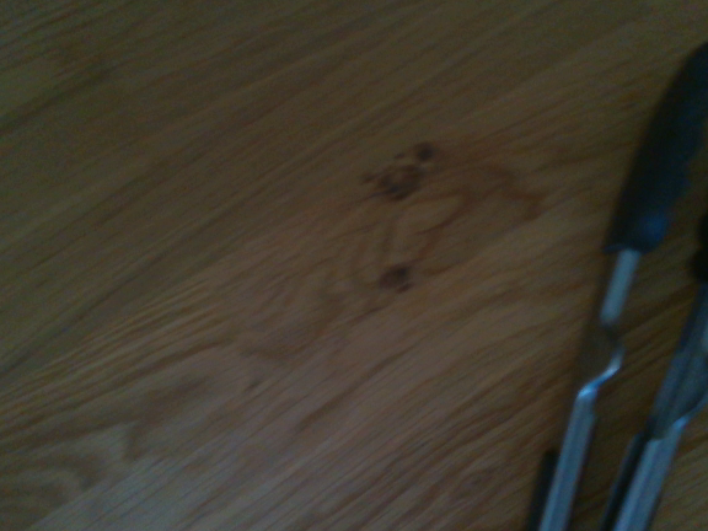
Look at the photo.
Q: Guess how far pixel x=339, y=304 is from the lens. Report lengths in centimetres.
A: 27.1 centimetres
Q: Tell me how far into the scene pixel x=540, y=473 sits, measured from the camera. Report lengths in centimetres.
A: 25.6 centimetres
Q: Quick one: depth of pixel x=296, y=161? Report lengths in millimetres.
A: 282 millimetres
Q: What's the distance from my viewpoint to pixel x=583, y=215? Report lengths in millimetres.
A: 272 millimetres
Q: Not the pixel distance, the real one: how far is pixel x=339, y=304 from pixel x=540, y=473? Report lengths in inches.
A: 3.6 inches
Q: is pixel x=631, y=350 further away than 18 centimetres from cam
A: Yes
